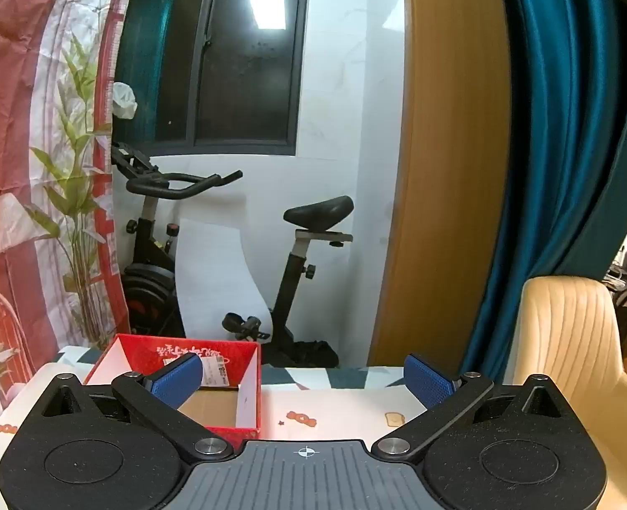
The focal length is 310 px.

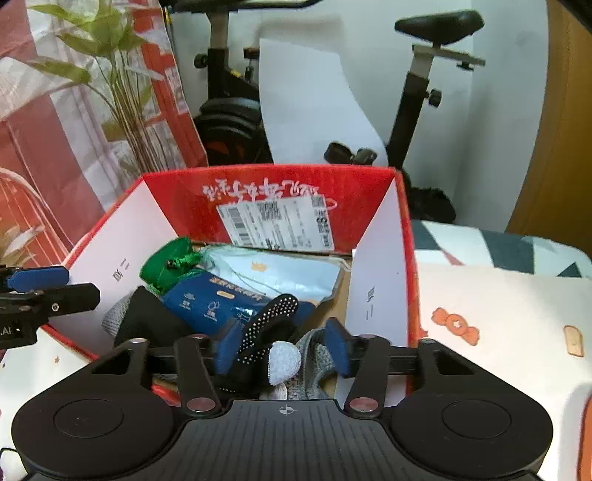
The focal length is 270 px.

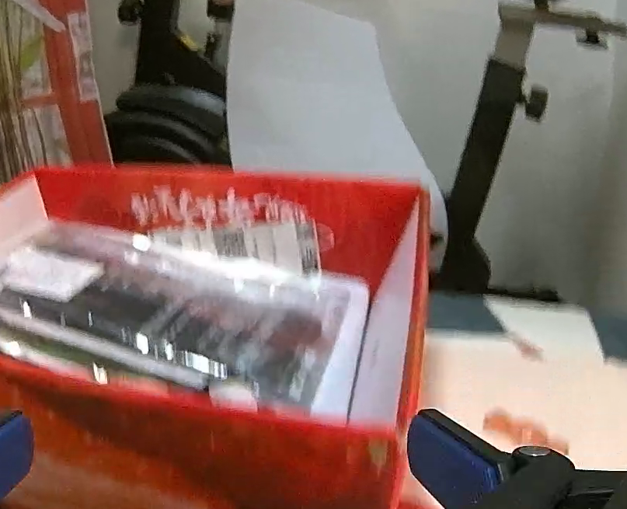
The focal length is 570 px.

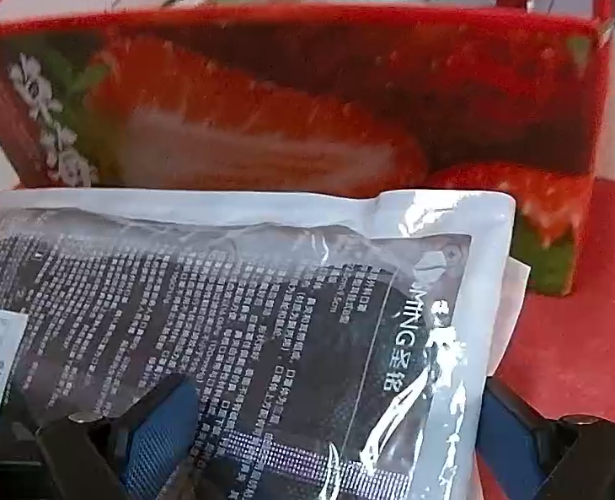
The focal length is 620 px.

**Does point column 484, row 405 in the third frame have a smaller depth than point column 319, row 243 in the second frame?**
No.

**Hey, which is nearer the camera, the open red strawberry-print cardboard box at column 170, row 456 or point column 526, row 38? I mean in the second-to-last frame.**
The open red strawberry-print cardboard box at column 170, row 456.

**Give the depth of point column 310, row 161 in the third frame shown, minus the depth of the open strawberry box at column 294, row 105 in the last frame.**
71.8 cm.

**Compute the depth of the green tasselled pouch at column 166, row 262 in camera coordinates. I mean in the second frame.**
Roughly 30.3 cm.

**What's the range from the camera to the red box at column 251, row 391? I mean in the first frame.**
Roughly 48.0 cm.

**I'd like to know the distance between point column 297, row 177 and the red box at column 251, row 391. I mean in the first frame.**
Roughly 100.1 cm.

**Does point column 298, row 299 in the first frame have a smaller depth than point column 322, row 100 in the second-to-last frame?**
No.

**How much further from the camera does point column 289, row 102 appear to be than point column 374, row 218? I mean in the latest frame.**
Roughly 5.7 cm.

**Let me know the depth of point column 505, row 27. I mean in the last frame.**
Roughly 17.1 cm.

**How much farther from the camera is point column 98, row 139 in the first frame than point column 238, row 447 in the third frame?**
55.4 cm.

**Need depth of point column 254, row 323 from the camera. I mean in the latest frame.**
Roughly 15.9 cm.

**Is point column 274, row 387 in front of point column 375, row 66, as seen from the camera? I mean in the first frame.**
Yes.

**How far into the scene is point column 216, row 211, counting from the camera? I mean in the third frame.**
Roughly 41.2 cm.

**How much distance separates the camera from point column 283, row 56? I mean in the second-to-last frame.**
Roughly 97.4 cm.

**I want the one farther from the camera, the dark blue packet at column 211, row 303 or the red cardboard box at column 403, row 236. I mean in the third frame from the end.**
The dark blue packet.

